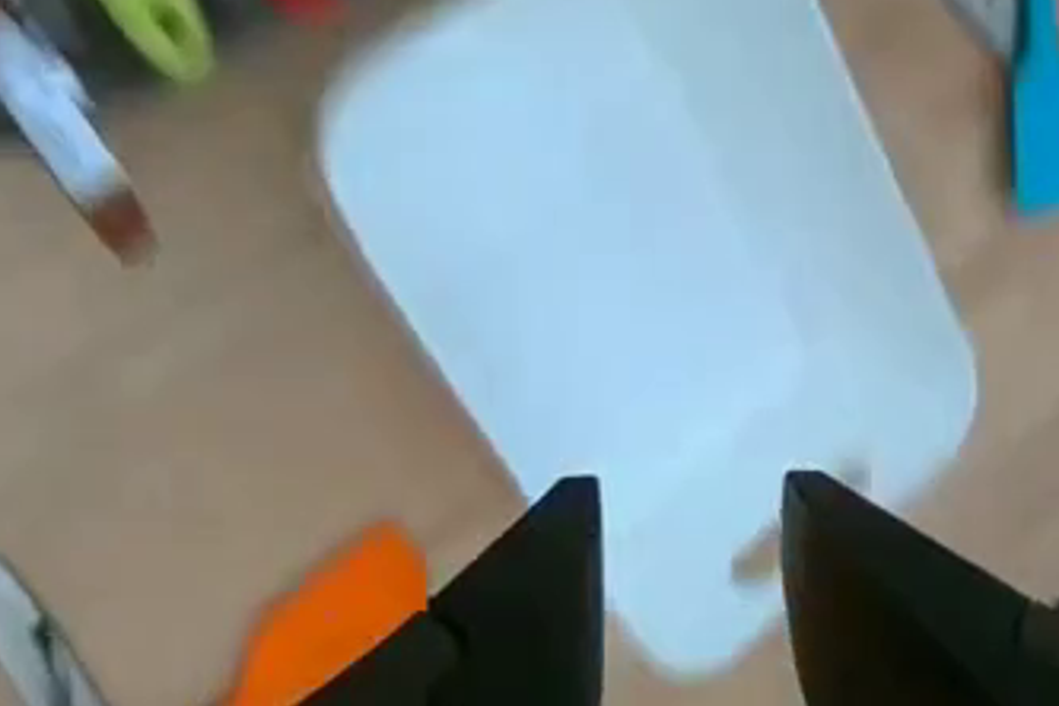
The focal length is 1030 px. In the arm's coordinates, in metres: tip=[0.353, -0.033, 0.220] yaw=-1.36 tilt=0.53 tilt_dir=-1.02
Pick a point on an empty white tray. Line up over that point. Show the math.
Empty white tray: at (643, 252)
Where the gripper would land: (256, 276)
Error right in the image: about 0.129 m
Error up in the image: about 0.001 m
Image right, in the arm's axes = (cos(yaw), sin(yaw)) = (cos(-1.36), sin(-1.36)) = (0.209, -0.978)
Image up, in the arm's axes = (-sin(yaw), cos(yaw)) = (0.978, 0.209)
Move = error right * image right + error up * image up = 0.129 * (0.209, -0.978) + 0.001 * (0.978, 0.209) = (0.028, -0.126) m
Goal = tip + move = (0.353, -0.033) + (0.028, -0.126) = (0.381, -0.159) m
Length of the move = sqrt(0.028^2 + (-0.126)^2) = 0.129 m
Already lined up (within 0.02 m)? 0.129 >= 0.02, so no
